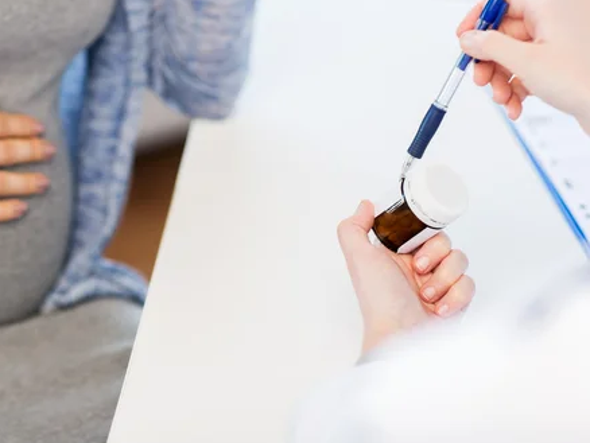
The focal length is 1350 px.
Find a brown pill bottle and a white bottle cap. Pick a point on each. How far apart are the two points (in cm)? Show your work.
Brown pill bottle: at (420, 208), depth: about 80.0 cm
White bottle cap: at (435, 194), depth: about 79.8 cm
Offset across the image: about 1.2 cm
Depth offset = 80.0 - 79.8 = 0.2 cm
Total distance = sqrt(offset across the image^2 + depth offset^2) = sqrt(1.2^2 + 0.2^2) = 1.2 cm
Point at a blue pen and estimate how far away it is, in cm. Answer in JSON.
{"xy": [453, 84], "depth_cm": 87.2}
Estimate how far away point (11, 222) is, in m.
1.012
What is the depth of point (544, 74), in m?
0.825
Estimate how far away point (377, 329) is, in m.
0.788
